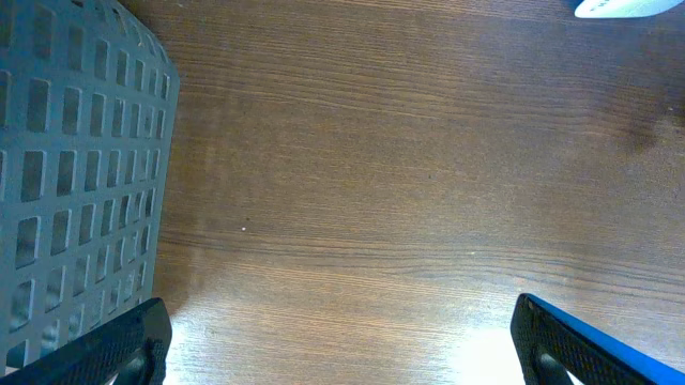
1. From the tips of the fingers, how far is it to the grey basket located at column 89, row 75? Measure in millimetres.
224
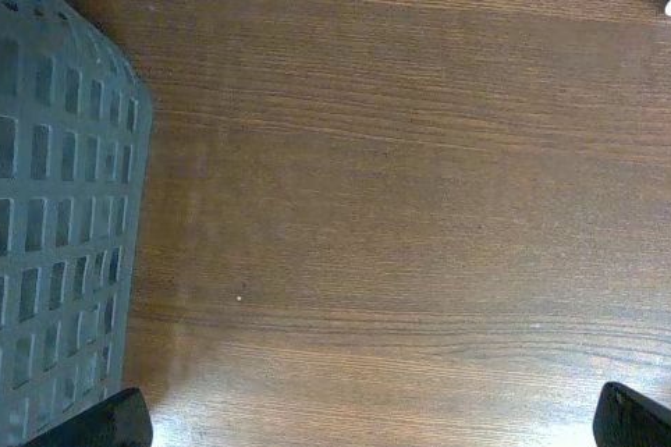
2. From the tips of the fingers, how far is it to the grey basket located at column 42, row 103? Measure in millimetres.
236
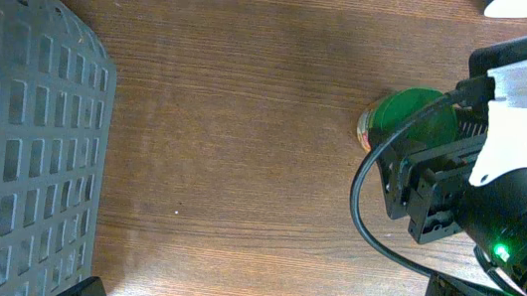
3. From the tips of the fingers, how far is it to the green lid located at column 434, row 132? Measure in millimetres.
210
